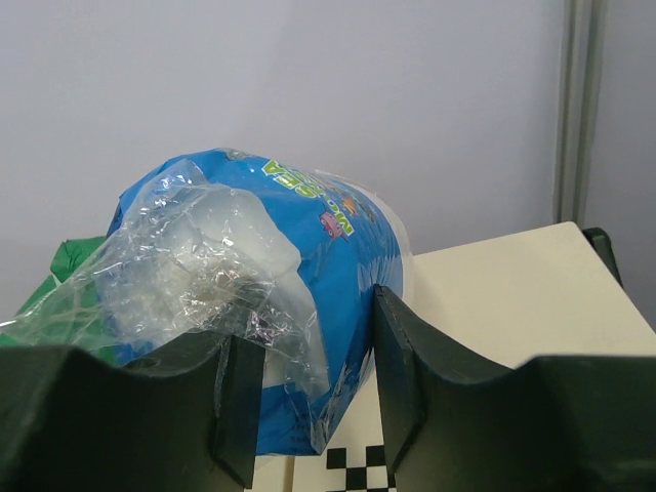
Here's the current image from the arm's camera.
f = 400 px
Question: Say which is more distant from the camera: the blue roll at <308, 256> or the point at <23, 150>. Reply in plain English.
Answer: Given the blue roll at <308, 256> and the point at <23, 150>, the farther one from the lens is the point at <23, 150>.

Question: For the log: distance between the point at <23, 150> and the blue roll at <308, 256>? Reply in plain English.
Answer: Between the point at <23, 150> and the blue roll at <308, 256>, the distance is 44.8 centimeters.

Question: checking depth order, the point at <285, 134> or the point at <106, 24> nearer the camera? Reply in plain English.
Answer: For the point at <285, 134> versus the point at <106, 24>, closer to the camera is the point at <106, 24>.

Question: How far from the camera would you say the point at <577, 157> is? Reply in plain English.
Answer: The picture puts the point at <577, 157> at a depth of 54.3 centimeters.

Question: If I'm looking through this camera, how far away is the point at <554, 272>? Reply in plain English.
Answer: Relative to the camera, the point at <554, 272> sits at a depth of 30.2 centimeters.

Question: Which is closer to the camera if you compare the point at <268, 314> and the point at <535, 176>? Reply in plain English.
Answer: Checking the point at <268, 314> against the point at <535, 176>, the one with less depth is the point at <268, 314>.

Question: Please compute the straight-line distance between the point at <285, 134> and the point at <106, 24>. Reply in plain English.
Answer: Measured in 3D, the distance from the point at <285, 134> to the point at <106, 24> is 19.8 centimeters.

